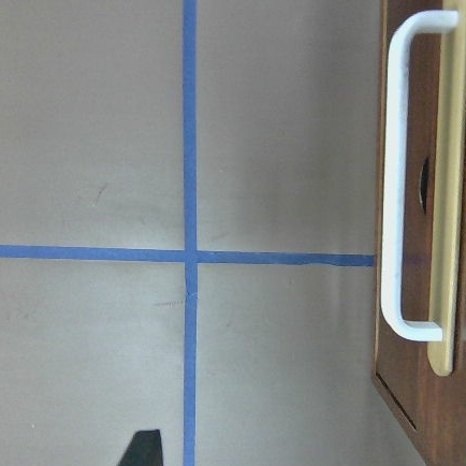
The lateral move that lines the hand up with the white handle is 2.5 inches right.
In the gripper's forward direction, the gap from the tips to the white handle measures 4.1 inches.
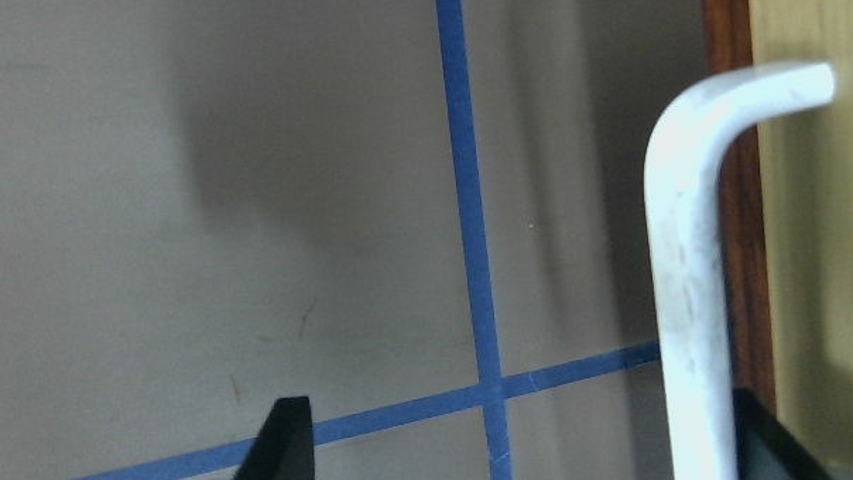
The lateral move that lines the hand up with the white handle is 1.3 inches right.
